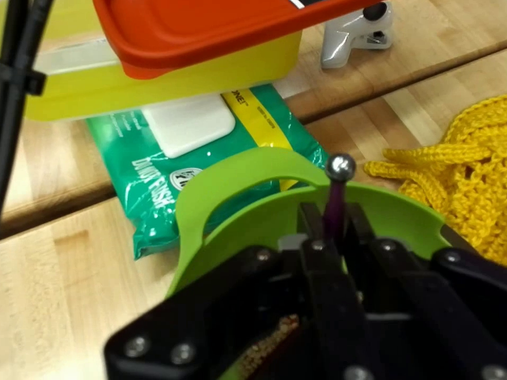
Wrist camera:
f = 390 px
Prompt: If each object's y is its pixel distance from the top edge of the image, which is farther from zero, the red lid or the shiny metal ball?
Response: the shiny metal ball

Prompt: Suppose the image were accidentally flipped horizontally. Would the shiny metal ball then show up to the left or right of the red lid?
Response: left

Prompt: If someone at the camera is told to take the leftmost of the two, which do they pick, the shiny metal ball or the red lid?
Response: the red lid

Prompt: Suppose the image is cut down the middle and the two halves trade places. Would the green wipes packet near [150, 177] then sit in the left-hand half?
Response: no

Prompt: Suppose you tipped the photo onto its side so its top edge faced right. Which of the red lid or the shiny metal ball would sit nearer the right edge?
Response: the red lid

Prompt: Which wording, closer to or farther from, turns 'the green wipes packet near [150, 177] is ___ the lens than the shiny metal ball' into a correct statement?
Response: farther from

